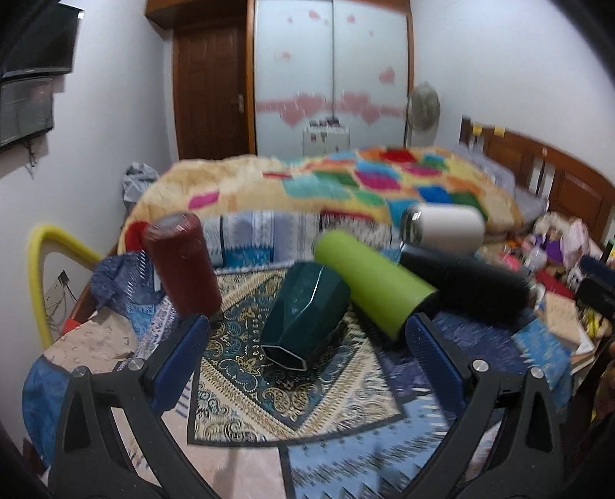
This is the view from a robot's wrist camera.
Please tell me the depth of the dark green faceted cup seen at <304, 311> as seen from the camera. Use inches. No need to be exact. 7 in
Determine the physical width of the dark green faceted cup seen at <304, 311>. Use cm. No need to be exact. 6 cm
